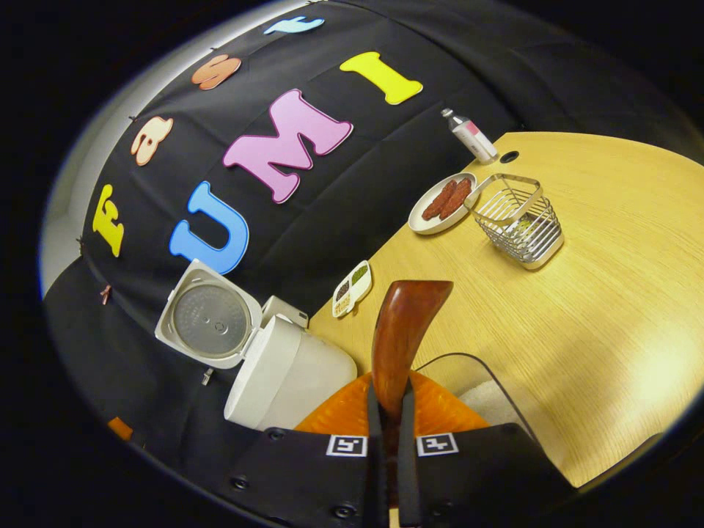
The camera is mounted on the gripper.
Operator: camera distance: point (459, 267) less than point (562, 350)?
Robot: No.
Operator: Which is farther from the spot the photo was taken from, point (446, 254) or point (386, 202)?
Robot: Point (386, 202).
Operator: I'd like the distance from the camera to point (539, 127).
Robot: 52.6 cm.
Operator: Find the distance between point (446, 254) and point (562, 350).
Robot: 29.7 cm.
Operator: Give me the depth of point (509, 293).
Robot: 24.6 cm.
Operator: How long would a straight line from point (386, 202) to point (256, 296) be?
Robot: 61.5 cm.
